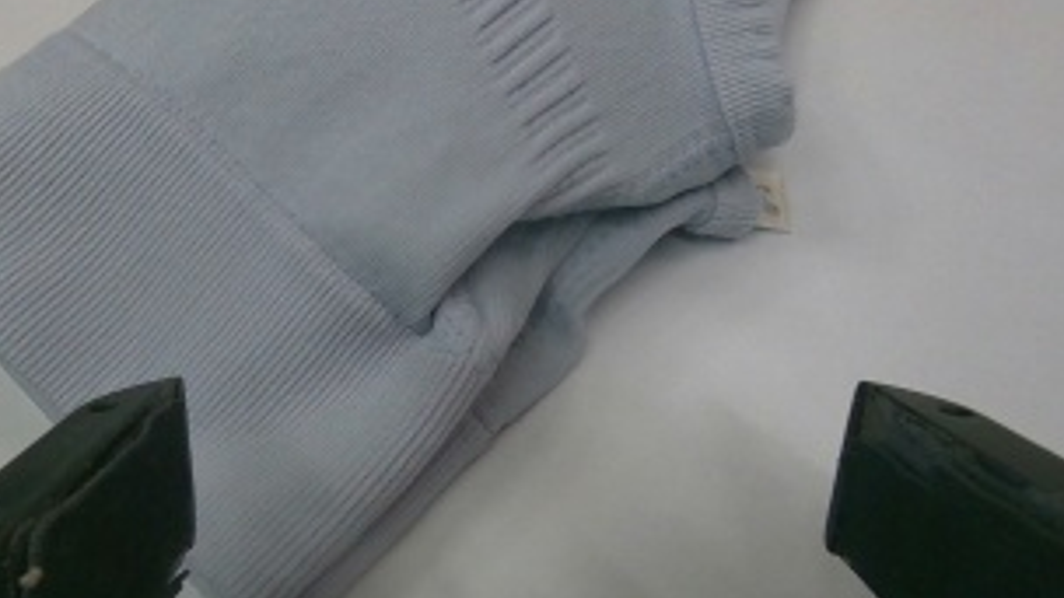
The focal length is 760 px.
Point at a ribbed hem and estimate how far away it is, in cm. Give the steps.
Pixel: (736, 8)
Edges: (710, 62), (777, 45)
Size in the image = sqrt((777 - 710)^2 + (62 - 45)^2) = 69 px
True size: about 1.4 cm
Distance = focal length * true size / size in the image = 760 * 1.4 / 69 = 15.4 cm
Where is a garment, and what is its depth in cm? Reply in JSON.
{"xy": [302, 190], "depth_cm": 14.6}
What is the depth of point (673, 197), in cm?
15.9
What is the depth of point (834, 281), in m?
0.164
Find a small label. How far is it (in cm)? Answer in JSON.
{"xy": [782, 211], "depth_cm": 17.5}
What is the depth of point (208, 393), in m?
0.145
